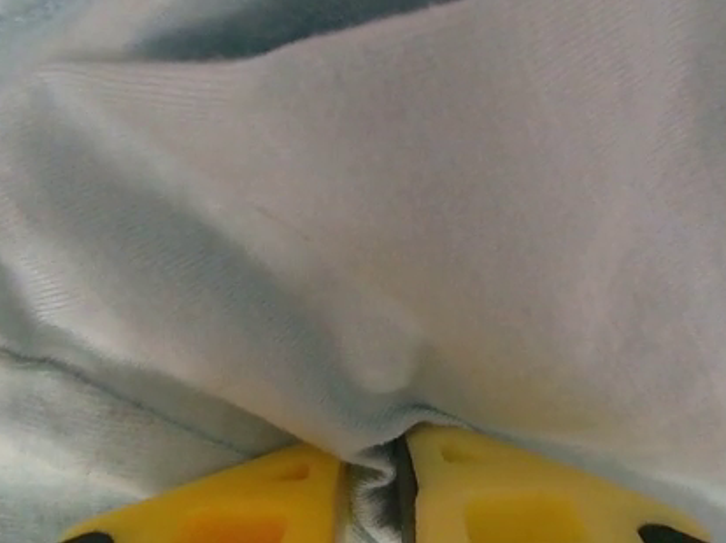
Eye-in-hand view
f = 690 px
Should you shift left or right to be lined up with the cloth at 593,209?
Right.
